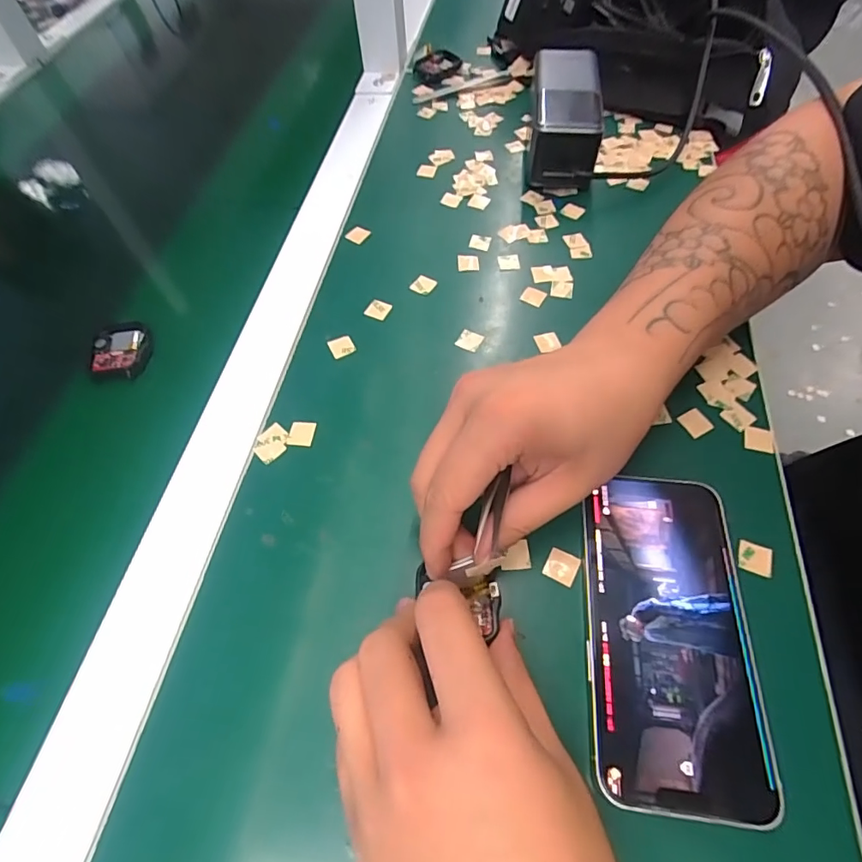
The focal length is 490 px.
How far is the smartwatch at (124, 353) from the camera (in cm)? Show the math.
Edge pixels: (90, 351), (152, 351)
Real size parallel to the image plane ≈ 4.2 cm
Size in pixels = 152 - 90 = 62 px
Depth = focal length · real size / size in pixels = 490 · 4.2 / 62 = 33.2 cm
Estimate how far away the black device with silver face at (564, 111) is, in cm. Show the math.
Edge pixels: (571, 49), (558, 191)
Real size parallel to the image plane ≈ 12.1 cm
Size in pixels = √((571 - 558)² + (191 - 49)²) = 143 px
Depth = focal length · real size / size in pixels = 490 · 12.1 / 143 = 41.5 cm
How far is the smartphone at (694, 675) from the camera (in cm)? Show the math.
Edge pixels: (628, 477), (696, 819)
Real size parallel to the image plane ≈ 16.3 cm
Size in pixels = √((696 - 628)² + (819 - 477)²) = 349 px
Depth = focal length · real size / size in pixels = 490 · 16.3 / 349 = 22.9 cm
